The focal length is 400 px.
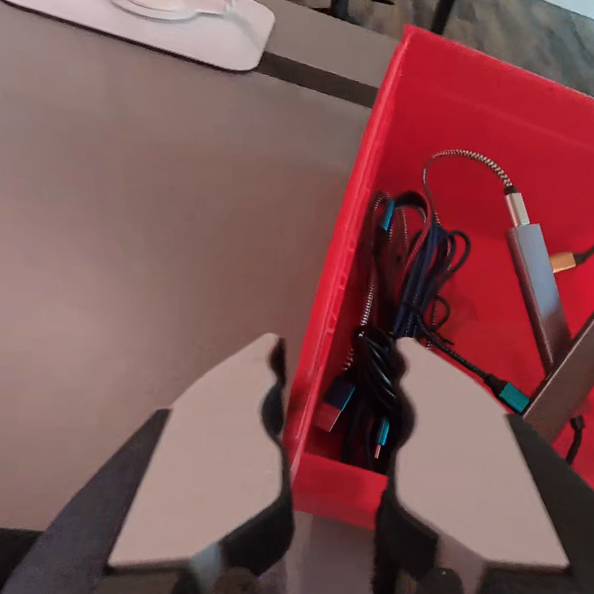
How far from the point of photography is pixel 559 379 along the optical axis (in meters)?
0.18

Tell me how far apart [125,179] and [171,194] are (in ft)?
0.10

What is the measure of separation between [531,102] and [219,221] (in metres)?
0.23

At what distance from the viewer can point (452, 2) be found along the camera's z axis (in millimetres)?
1715

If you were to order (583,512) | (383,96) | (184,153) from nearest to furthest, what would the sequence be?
1. (583,512)
2. (383,96)
3. (184,153)

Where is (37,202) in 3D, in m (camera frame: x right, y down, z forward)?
(-0.153, -0.052, 0.273)

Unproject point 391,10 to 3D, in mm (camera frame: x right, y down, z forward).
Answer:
(624, -1754, 2811)

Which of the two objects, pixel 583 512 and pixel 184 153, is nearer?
pixel 583 512

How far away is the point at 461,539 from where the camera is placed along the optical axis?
0.06 metres

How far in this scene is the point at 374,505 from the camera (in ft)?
0.43

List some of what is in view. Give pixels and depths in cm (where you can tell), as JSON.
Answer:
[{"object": "gold plug", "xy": [563, 261], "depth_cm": 21.5}, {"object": "teal plug", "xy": [512, 396]}, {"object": "white stand", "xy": [131, 8], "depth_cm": 44.1}]

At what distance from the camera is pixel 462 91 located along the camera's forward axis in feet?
0.96

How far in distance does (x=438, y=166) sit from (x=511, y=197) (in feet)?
0.39

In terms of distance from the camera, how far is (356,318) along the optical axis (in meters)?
0.25

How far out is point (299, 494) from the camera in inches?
5.36

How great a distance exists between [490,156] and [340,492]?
0.924 feet

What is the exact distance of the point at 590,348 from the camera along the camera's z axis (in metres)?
0.18

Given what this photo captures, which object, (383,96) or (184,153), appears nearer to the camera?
(383,96)
